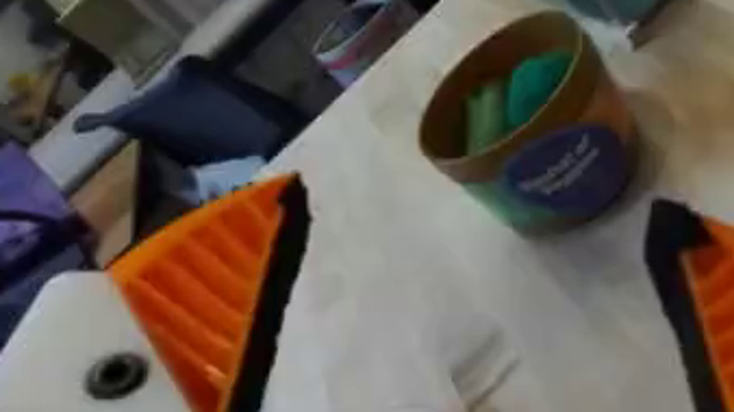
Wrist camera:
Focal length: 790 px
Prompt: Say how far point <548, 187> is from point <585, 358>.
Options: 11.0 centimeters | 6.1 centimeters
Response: 11.0 centimeters

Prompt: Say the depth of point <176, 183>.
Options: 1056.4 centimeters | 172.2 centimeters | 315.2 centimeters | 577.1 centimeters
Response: 172.2 centimeters

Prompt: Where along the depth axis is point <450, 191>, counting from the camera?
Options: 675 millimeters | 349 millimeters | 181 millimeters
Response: 675 millimeters

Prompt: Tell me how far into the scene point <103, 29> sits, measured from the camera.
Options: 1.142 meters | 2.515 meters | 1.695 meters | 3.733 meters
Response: 2.515 meters

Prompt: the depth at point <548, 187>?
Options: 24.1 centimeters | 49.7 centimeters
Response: 49.7 centimeters

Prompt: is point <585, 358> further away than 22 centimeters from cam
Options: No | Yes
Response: Yes

